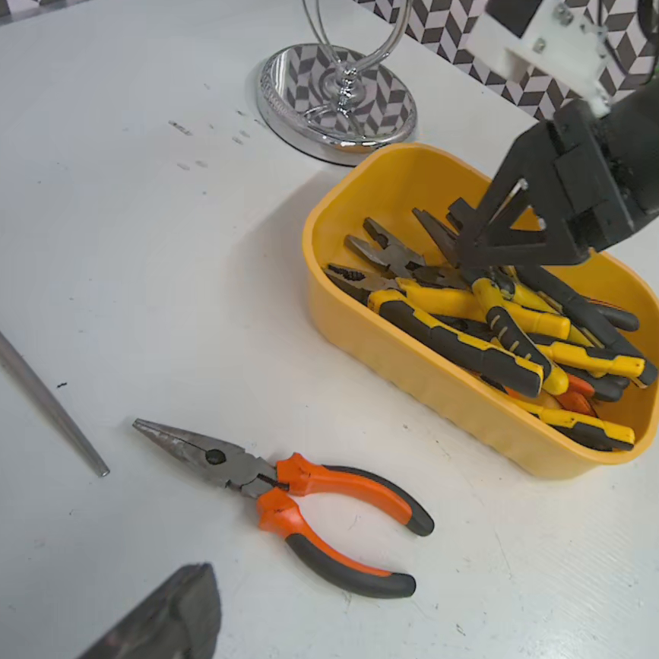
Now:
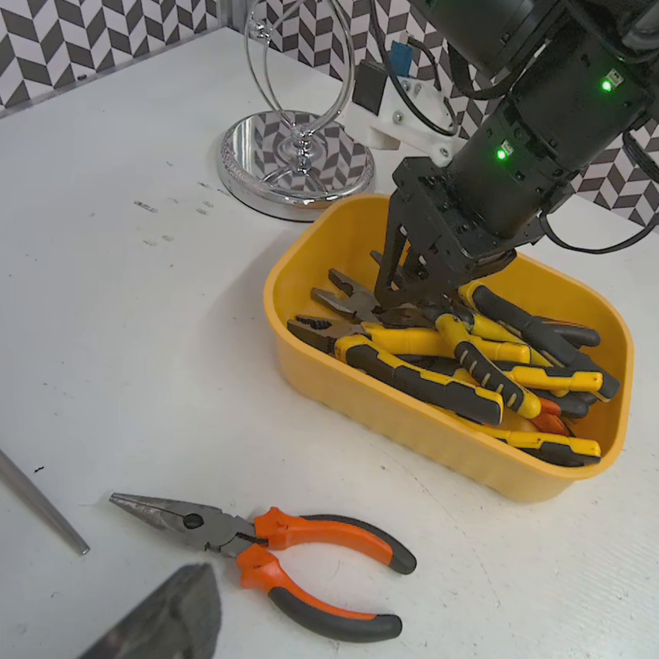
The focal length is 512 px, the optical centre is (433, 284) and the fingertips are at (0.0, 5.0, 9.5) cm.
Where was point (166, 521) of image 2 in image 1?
[188, 454]
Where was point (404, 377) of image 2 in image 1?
[440, 338]
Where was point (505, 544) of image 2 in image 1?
[522, 518]
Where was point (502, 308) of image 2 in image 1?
[544, 279]
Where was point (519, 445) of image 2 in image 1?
[551, 422]
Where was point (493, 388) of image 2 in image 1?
[530, 359]
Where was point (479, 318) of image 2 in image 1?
[519, 287]
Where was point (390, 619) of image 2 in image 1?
[404, 578]
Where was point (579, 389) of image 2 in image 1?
[618, 373]
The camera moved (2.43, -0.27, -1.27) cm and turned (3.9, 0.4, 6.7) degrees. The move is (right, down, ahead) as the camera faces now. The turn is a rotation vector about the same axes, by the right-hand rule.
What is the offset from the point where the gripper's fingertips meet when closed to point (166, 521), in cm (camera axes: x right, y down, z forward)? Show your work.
Match in image 1: (188, 454)
Lens distortion: small
With the camera's turn undone = (188, 454) rotated by (-3.9, -0.4, -6.7) degrees = (201, 523)
Parallax in x = 201 - 166 = 35 px
Pixels from centre = 201 - 433 = -232 px
Depth = (focal length * move right - pixels from centre * move ahead) / parallax = (512 * 2.43 - (-232) * (-1.27)) / 35 = (1244.16 - 294.64) / 35 = 949.52 / 35 = 27.1 cm
Right of the camera ≈ -14.4 cm
Down from the camera ≈ 11.8 cm
From the fingertips = (right, down, depth) - fingertips = (-14.4, 11.8, 27.1) - (0.0, 5.0, 9.5) = (-14.4, 6.8, 17.6) cm
Would closing now pinch that exact spot? no
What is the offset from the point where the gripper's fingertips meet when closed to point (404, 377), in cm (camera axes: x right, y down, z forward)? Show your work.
Match in image 1: (440, 338)
Lens distortion: small
With the camera's turn undone = (440, 338) rotated by (-3.9, -0.4, -6.7) degrees = (445, 372)
Parallax in x = 445 - 404 = 41 px
Pixels from centre = 445 - 433 = 12 px
Depth = (focal length * move right - pixels from centre * move ahead) / parallax = (512 * 2.43 - 12 * (-1.27)) / 41 = (1244.16 - (-15.24)) / 41 = 1259.4 / 41 = 30.7 cm
Right of the camera ≈ -1.8 cm
Down from the camera ≈ 5.2 cm
From the fingertips = (right, down, depth) - fingertips = (-1.8, 5.2, 30.7) - (0.0, 5.0, 9.5) = (-1.8, 0.2, 21.2) cm
Would closing now pinch that exact spot? no
